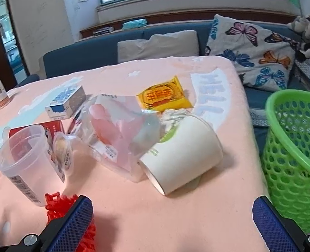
Input: For this photo, is the spot at (123,172) or the butterfly-print cushion @ (252,54) closer to the camera?
Output: Pretty sure it's the spot at (123,172).
Input: Give me the range from the camera to the spot at (196,227).
Output: The depth is 19.0cm.
Input: How far off is the butterfly-print cushion @ (252,54) from the spot at (236,152)?
Output: I get 104.7cm.
Input: Which sits further from the lens, the spot at (86,218) or the spot at (5,150)?
Output: I think the spot at (5,150).
